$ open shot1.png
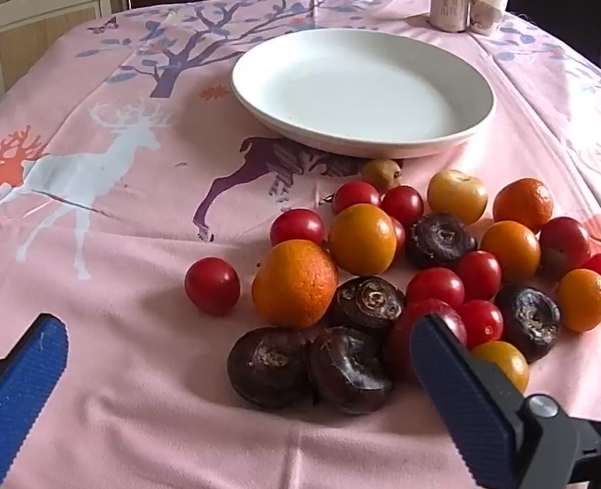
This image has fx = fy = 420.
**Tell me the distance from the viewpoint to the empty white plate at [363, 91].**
Around 41.1 cm.

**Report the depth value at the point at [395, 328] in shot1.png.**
Around 19.6 cm.

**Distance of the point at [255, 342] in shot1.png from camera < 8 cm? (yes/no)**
No.

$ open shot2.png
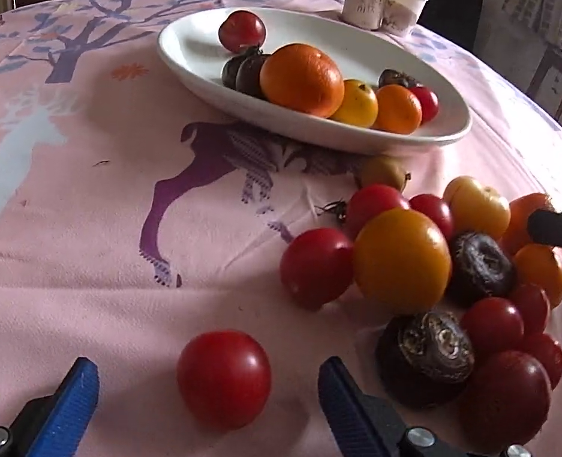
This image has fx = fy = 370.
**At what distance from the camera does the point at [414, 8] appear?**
Around 50.4 cm.

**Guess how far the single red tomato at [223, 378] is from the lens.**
Around 9.6 cm.

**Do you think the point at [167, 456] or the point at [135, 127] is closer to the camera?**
The point at [167, 456].

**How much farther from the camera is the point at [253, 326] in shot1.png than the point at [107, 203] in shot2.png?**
5.8 cm.

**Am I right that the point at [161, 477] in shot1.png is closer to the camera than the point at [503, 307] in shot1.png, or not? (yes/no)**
Yes.

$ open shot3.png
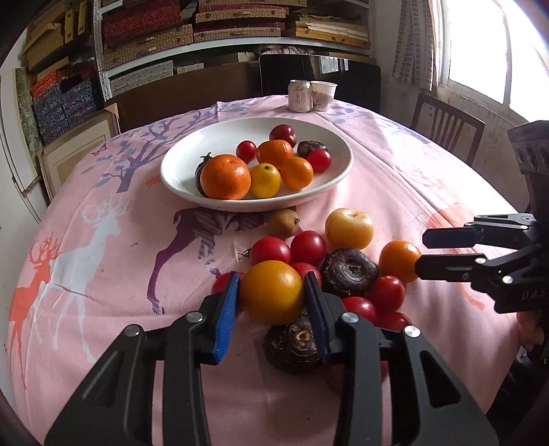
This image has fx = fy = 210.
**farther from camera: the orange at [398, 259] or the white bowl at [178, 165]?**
The white bowl.

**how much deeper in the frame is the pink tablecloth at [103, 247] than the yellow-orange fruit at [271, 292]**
Around 8.4 cm.

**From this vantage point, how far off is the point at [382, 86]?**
Around 125.2 cm.

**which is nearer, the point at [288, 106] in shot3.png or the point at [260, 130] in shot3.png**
The point at [260, 130] in shot3.png.

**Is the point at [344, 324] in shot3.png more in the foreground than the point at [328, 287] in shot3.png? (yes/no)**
Yes.

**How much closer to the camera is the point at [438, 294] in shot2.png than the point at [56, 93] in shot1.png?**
30.0 cm.

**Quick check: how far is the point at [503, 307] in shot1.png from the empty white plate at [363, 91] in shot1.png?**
Around 28.0 cm.

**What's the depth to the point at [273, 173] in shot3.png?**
Around 20.4 cm.

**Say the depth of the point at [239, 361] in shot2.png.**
Around 10.1 cm.

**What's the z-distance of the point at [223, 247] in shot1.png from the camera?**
Around 26.7 cm.

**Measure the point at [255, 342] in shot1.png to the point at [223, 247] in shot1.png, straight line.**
Around 8.7 cm.

